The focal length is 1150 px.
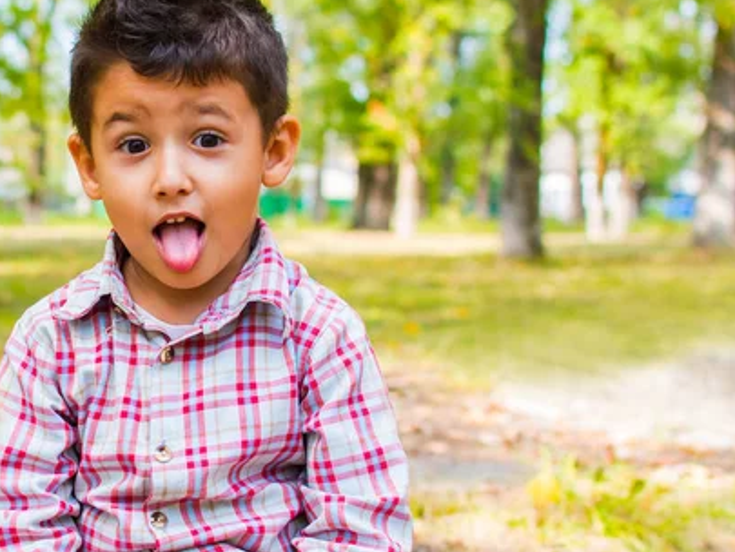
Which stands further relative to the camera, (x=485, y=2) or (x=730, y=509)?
(x=485, y=2)

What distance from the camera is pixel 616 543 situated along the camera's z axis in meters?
3.28

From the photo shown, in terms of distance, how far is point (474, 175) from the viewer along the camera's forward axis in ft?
159

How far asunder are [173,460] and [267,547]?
23 centimetres

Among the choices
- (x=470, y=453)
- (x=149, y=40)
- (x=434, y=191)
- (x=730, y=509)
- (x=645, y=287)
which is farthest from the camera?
(x=434, y=191)

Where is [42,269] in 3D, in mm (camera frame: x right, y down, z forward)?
(-3792, -74, 13229)

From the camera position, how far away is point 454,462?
4.44 metres

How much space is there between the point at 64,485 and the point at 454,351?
5175mm

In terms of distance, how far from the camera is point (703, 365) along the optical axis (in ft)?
22.6

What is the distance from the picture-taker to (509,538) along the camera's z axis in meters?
3.31

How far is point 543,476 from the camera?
3544 millimetres

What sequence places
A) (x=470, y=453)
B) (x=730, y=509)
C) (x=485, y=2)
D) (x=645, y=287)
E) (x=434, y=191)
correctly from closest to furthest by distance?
1. (x=730, y=509)
2. (x=470, y=453)
3. (x=645, y=287)
4. (x=485, y=2)
5. (x=434, y=191)

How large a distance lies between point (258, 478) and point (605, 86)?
23.3 metres

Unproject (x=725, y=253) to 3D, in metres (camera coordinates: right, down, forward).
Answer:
(5.32, -0.34, 17.41)

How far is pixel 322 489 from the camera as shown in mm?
1890

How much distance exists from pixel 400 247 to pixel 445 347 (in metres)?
13.6

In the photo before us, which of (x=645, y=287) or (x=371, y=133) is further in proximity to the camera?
(x=371, y=133)

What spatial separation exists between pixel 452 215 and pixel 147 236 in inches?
1325

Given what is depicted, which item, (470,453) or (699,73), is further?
(699,73)

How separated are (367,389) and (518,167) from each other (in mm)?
13821

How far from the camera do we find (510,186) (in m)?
15.5

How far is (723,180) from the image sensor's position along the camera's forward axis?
17.6 meters

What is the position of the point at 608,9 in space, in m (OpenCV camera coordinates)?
(4.50, -4.97, 21.70)
